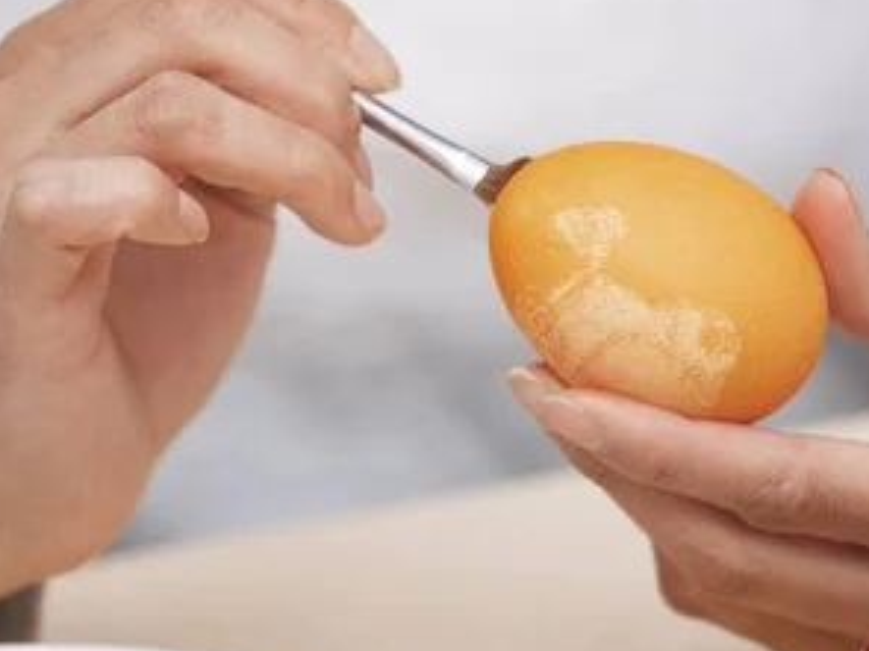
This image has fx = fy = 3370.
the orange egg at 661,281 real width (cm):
4
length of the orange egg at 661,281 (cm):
6
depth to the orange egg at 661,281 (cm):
58
